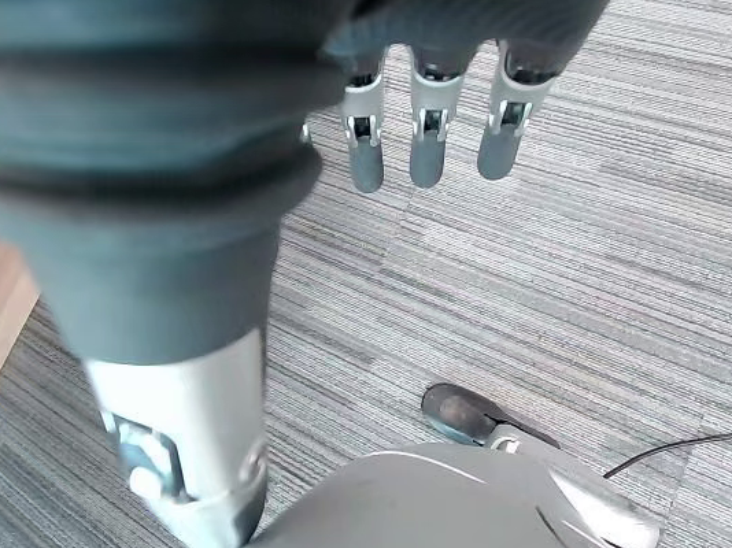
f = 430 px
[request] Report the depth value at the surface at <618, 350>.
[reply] 0.551 m from the camera.
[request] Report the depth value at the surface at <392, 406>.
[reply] 0.567 m from the camera.
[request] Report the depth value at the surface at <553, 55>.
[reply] 0.112 m from the camera.
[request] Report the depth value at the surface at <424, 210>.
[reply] 0.643 m from the camera.
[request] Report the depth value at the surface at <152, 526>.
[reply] 0.574 m from the camera.
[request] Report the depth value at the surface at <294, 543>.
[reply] 0.083 m from the camera.
